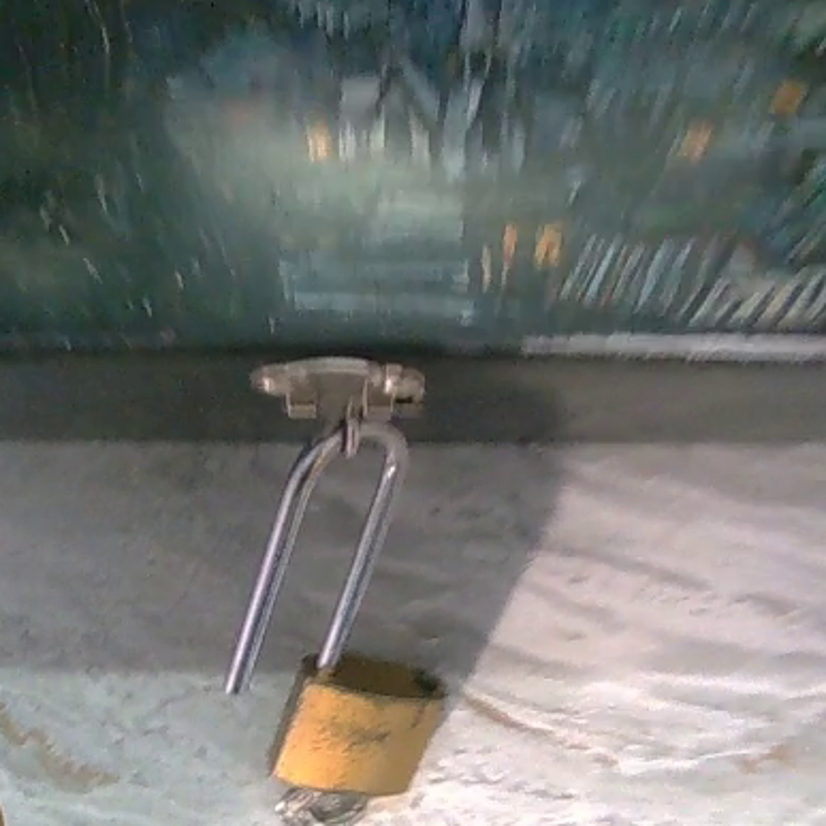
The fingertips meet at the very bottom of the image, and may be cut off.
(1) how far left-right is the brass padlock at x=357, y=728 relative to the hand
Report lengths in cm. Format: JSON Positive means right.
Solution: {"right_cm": -1.0}
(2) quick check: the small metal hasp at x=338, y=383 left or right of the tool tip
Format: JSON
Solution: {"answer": "left"}
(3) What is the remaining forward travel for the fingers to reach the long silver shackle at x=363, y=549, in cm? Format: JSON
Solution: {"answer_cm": 8.3}
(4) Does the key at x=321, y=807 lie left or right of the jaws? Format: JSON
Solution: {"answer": "left"}
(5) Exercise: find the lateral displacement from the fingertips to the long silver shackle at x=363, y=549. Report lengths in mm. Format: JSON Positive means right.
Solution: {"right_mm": -10}
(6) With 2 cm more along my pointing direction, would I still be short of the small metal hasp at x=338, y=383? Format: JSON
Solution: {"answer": true}
